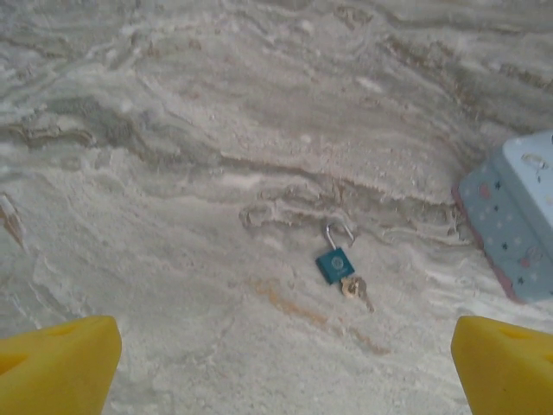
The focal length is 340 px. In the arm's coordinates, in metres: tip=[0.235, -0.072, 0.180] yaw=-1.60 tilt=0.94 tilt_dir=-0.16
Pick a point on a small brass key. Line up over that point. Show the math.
Small brass key: at (354, 288)
Spot straight below the gripper: (238, 361)
Gap right in the image ≈ 0.090 m
Gap up in the image ≈ 0.056 m
Image right, in the arm's axes = (cos(yaw), sin(yaw)) = (cos(-1.60), sin(-1.60)) = (-0.029, -1.000)
Image up, in the arm's axes = (-sin(yaw), cos(yaw)) = (1.000, -0.029)
Move = gap right · image right + gap up · image up = 0.090 · (-0.029, -1.000) + 0.056 · (1.000, -0.029) = (0.053, -0.092) m
Goal = tip + move = (0.235, -0.072) + (0.053, -0.092) = (0.288, -0.164) m
Length of the move = √(0.053² + (-0.092)²) = 0.106 m
Lined up before the move (within 0.02 m)? 0.106 ≥ 0.02, so no
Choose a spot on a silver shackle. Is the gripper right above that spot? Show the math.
Silver shackle: at (339, 232)
Spot straight below the gripper: (238, 361)
Gap right in the image ≈ 0.081 m
Gap up in the image ≈ 0.103 m
Image right, in the arm's axes = (cos(yaw), sin(yaw)) = (cos(-1.60), sin(-1.60)) = (-0.029, -1.000)
Image up, in the arm's axes = (-sin(yaw), cos(yaw)) = (1.000, -0.029)
Move = gap right · image right + gap up · image up = 0.081 · (-0.029, -1.000) + 0.103 · (1.000, -0.029) = (0.101, -0.084) m
Goal = tip + move = (0.235, -0.072) + (0.101, -0.084) = (0.336, -0.156) m
Length of the move = √(0.101² + (-0.084)²) = 0.131 m
Lined up (within 0.02 m)? 0.131 ≥ 0.02, so no
